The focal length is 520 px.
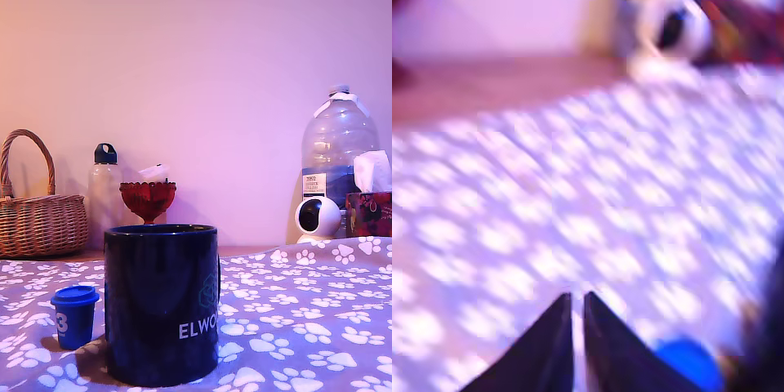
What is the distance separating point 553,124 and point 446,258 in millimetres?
242

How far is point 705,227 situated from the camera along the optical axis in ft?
1.408

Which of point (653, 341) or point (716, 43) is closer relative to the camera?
point (653, 341)

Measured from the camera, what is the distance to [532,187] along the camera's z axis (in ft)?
1.459

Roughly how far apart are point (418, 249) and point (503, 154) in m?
0.154

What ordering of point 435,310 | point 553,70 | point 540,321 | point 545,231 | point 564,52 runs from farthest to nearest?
1. point 564,52
2. point 553,70
3. point 545,231
4. point 435,310
5. point 540,321

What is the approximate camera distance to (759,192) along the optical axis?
1.607 feet

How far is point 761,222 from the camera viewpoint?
1.465ft

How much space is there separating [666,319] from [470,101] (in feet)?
1.163

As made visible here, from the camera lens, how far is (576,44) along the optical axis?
79.1 cm

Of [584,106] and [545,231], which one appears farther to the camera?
[584,106]

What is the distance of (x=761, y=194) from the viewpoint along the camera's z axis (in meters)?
0.486

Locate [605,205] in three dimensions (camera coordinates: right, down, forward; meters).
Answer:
(0.015, 0.008, 0.435)

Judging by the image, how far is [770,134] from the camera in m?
0.599

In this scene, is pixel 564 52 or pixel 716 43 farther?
pixel 564 52

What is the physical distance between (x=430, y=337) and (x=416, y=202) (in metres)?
0.140

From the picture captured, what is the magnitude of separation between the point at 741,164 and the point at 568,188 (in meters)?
0.186

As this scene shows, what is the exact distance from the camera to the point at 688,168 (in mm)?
509

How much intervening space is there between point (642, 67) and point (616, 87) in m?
0.041

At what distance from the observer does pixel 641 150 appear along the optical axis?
530mm

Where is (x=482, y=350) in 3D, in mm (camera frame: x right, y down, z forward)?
(-59, 87, 293)

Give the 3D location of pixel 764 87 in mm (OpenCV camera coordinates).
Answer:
(215, -132, 660)

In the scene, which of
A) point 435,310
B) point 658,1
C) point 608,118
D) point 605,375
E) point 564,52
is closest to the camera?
point 605,375
